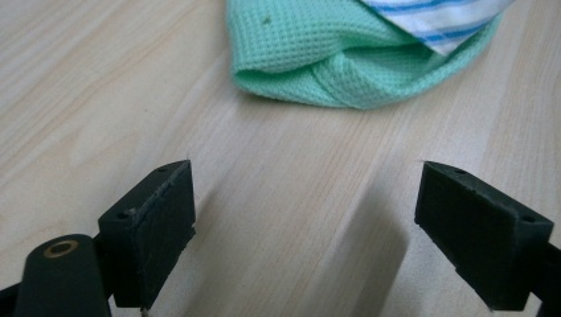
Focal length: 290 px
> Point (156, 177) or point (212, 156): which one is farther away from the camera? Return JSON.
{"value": "point (212, 156)"}
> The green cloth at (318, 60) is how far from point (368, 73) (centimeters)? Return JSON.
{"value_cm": 2.4}
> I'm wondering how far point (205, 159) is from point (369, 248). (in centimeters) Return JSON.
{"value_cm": 7.3}
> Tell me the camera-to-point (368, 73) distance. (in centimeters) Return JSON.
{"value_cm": 12.6}
